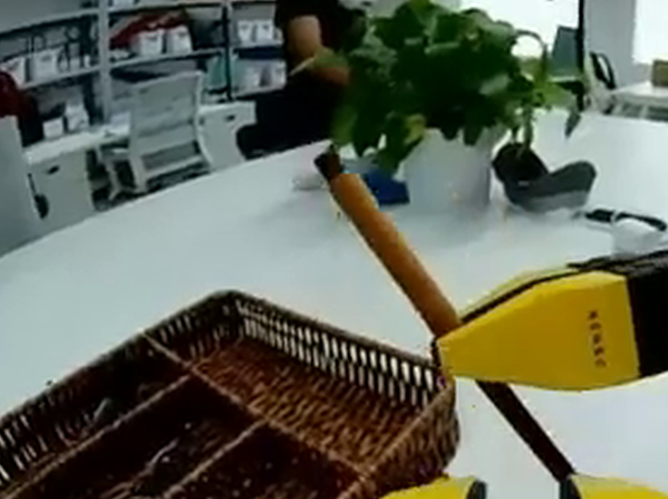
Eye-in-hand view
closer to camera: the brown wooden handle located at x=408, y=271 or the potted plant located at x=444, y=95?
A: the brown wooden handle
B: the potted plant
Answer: A
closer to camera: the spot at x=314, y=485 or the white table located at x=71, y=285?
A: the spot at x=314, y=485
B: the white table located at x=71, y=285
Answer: A
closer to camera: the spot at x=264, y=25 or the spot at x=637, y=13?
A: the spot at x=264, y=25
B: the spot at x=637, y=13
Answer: B
